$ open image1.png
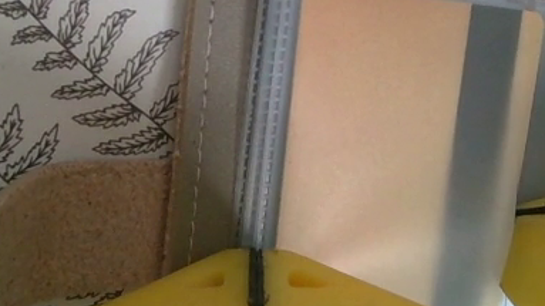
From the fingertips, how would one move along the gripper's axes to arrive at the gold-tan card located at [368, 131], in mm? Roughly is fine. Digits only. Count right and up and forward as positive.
20, 21, 14
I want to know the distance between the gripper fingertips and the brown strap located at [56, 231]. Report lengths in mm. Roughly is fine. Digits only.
34
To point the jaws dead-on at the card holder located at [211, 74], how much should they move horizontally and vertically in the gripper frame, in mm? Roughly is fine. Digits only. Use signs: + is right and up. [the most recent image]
-7, 32
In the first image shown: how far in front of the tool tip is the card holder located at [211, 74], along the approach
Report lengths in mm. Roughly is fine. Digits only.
13
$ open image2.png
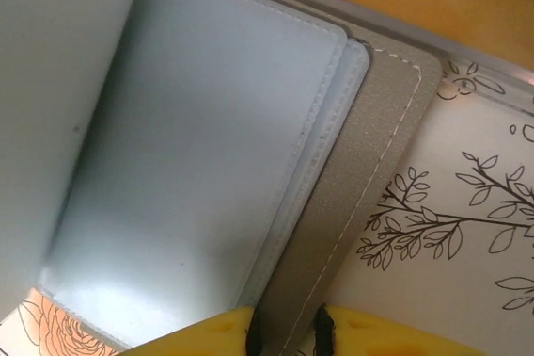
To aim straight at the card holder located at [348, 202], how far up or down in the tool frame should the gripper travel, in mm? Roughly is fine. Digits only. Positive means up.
33
